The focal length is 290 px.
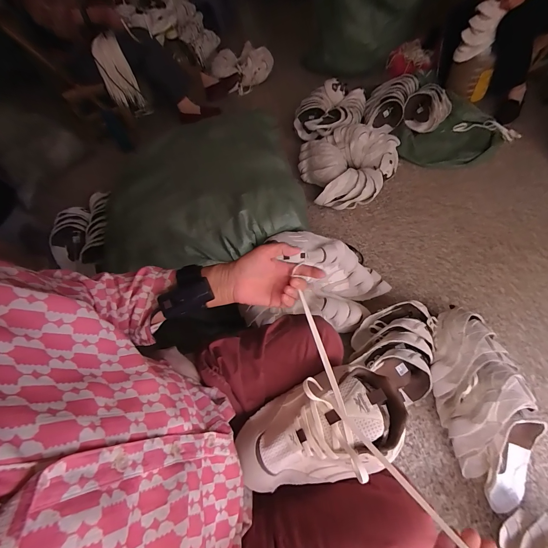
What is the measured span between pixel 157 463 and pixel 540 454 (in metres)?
0.921

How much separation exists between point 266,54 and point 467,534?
1.941 meters

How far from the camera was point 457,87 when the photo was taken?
1.319 m

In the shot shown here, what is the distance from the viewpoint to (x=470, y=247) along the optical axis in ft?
3.416

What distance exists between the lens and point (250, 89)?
1594mm

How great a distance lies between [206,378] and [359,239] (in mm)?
842

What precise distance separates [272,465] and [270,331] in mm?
186

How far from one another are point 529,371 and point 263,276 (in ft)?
2.802

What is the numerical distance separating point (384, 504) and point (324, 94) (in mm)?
1467

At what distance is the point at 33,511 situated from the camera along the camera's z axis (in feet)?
0.515

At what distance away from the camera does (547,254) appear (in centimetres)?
98.3

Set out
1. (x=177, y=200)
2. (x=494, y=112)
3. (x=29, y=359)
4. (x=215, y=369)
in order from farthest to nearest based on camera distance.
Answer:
(x=494, y=112) > (x=177, y=200) > (x=215, y=369) > (x=29, y=359)

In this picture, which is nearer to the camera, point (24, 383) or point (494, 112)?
point (24, 383)

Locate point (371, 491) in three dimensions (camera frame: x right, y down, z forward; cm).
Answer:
(12.8, 28.4, 37.5)

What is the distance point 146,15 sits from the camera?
3.852 ft

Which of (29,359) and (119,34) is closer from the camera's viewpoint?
(29,359)

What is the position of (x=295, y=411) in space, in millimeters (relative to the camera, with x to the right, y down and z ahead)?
(30, 190, 397)

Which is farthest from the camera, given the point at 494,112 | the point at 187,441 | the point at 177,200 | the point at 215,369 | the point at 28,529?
the point at 494,112

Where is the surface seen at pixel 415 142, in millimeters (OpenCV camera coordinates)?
(648, -604, 1315)

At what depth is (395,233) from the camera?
1.097 metres

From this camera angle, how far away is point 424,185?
122.6 centimetres

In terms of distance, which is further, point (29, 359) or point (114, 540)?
point (29, 359)

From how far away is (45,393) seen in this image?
0.658 feet
